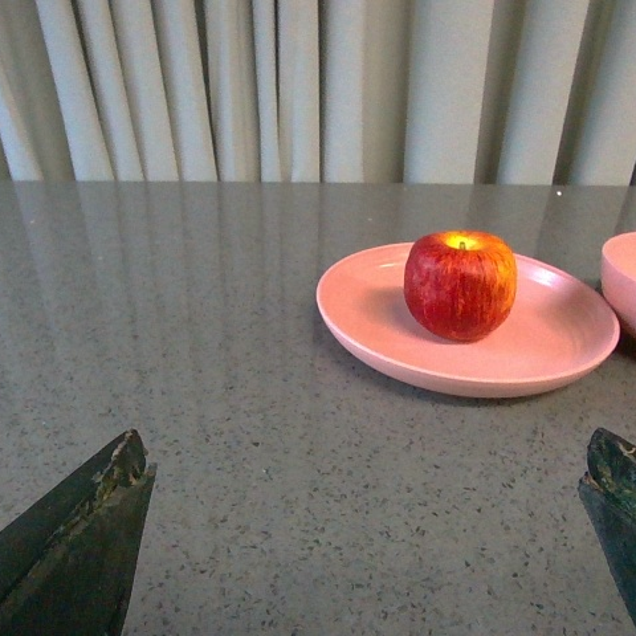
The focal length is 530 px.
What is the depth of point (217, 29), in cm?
61.6
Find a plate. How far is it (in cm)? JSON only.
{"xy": [561, 330], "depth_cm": 36.0}
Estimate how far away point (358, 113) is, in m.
0.670
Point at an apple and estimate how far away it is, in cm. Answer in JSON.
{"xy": [460, 277], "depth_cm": 31.2}
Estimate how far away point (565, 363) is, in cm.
32.7
